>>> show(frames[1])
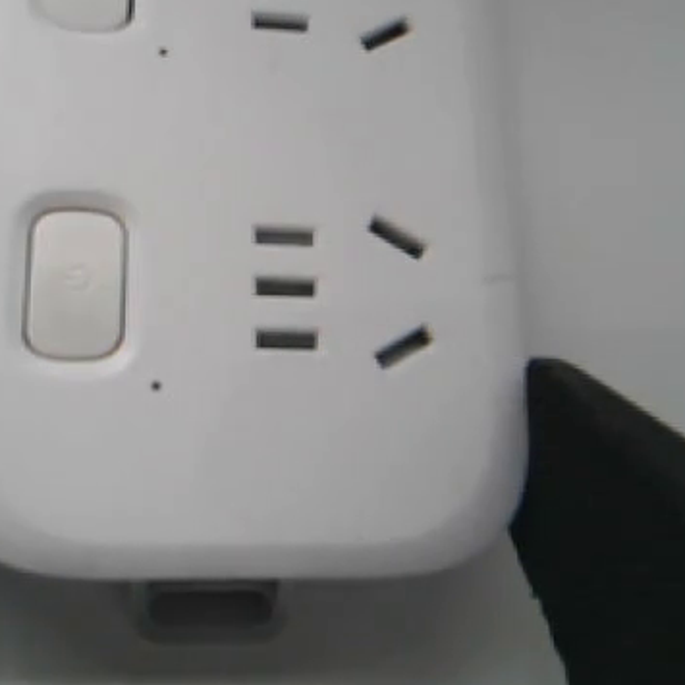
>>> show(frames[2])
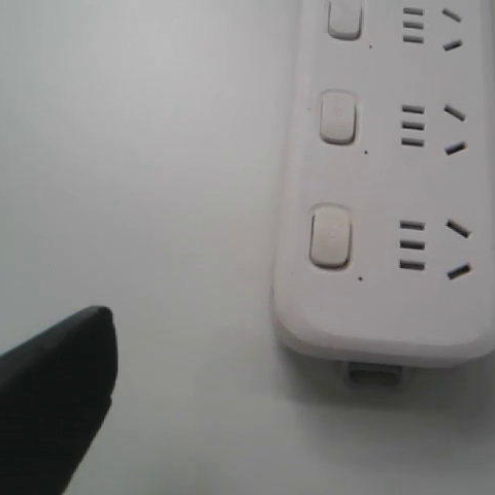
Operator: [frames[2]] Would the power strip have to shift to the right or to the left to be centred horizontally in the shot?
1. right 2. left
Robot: 2. left
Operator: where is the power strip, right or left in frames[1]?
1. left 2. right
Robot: 1. left
